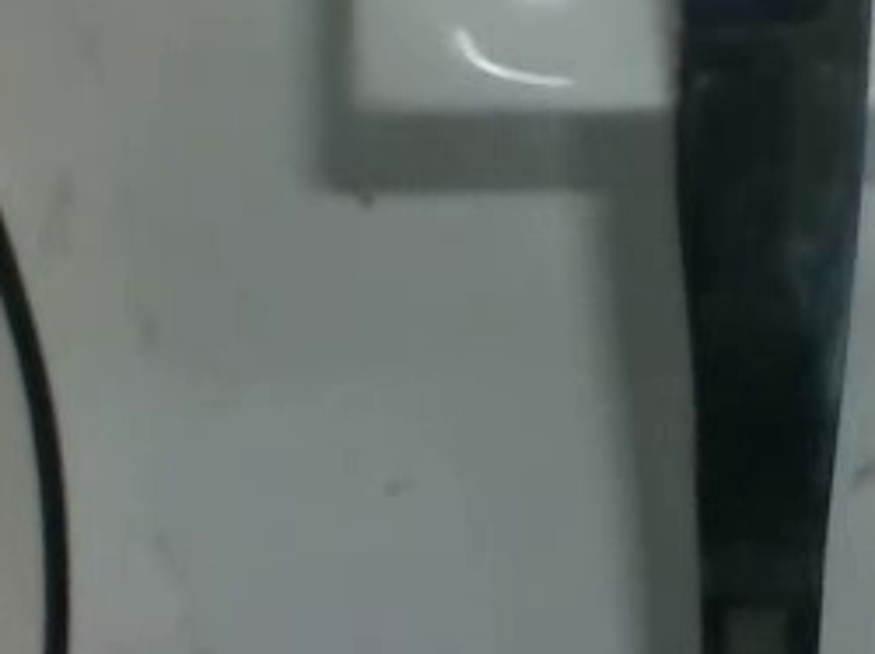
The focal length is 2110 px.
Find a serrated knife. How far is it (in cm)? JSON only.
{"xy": [771, 33], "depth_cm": 17.8}
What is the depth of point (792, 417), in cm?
18.8
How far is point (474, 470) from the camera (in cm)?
19.8
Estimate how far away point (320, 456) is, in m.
0.20
